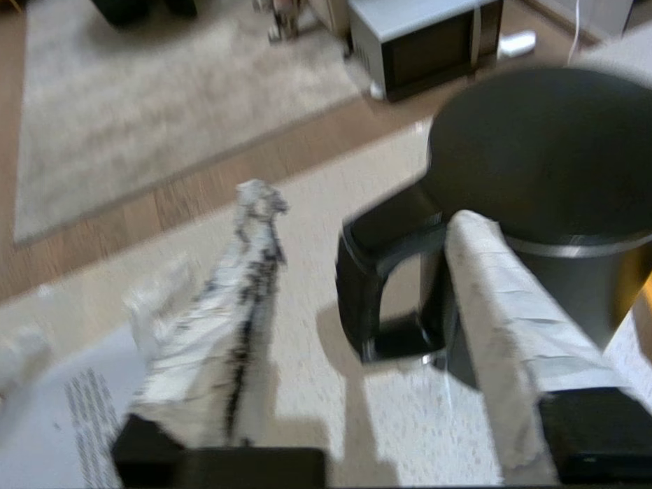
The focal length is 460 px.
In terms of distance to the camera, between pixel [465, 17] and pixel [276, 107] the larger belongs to pixel [276, 107].
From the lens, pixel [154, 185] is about one hundred eighty-eight centimetres away.
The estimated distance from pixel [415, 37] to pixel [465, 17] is twenty centimetres.
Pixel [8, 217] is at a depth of one hundred ninety-three centimetres.
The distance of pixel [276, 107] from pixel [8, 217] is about one hundred twenty-four centimetres.
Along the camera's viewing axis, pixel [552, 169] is nineteen centimetres out.
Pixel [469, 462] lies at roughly thirty-three centimetres from the camera.
